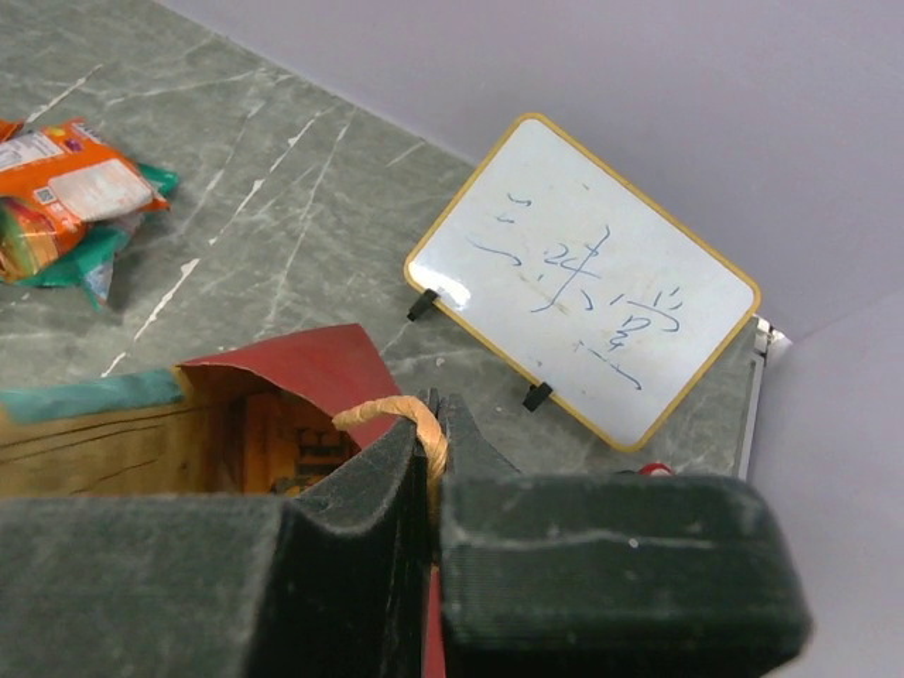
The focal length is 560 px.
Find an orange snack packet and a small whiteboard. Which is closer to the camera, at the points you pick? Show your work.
Orange snack packet: pixel (64, 180), depth ≈ 46.3 cm
Small whiteboard: pixel (551, 257), depth ≈ 54.7 cm
Depths: 46.3 < 54.7
Closer to the camera: orange snack packet
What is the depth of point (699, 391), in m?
0.63
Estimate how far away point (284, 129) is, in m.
0.63
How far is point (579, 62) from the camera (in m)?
0.53
